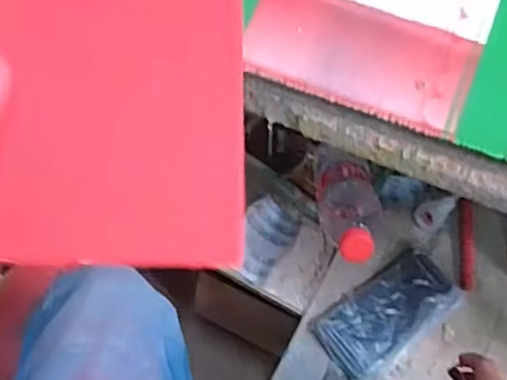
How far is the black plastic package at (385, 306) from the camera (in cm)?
70.5
